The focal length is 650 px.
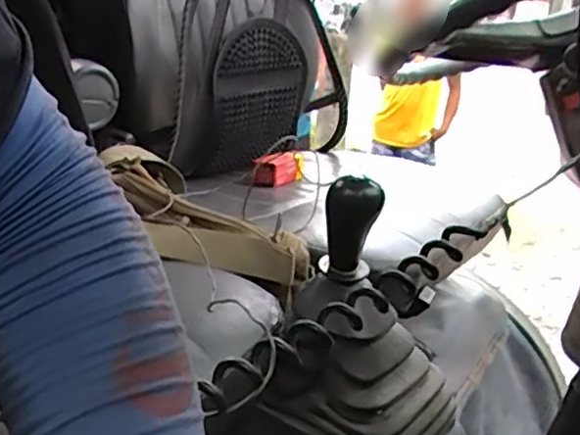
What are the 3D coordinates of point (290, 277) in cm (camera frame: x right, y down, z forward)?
(0.0, 6.1, 66.7)

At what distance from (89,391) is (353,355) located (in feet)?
1.15

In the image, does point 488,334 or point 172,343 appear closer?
point 172,343

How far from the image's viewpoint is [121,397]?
234mm

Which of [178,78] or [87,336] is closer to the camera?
[87,336]

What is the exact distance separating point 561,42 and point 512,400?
26.44 inches

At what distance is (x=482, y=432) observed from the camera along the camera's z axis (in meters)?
1.01

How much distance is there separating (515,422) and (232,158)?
2.092 feet

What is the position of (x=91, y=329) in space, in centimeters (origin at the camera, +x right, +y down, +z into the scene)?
(-7.5, 4.3, 24.5)

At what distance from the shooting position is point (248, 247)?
0.68 meters

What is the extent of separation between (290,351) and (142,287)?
0.448 ft

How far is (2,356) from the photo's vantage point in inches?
9.91

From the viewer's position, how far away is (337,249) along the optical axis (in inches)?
21.88

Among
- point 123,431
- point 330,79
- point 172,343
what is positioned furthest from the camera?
point 330,79

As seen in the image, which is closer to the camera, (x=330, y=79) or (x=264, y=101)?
(x=264, y=101)

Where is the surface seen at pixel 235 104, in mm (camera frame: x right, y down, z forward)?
(-86, -178, 1027)

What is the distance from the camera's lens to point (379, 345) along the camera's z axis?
1.836 feet

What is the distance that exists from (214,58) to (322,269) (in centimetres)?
52.9

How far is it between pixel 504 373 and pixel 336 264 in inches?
25.49

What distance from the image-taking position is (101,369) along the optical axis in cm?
23.8

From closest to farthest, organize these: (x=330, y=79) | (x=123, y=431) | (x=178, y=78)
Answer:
1. (x=123, y=431)
2. (x=178, y=78)
3. (x=330, y=79)

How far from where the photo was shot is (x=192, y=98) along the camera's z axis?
3.446 ft

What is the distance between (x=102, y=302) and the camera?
250 millimetres
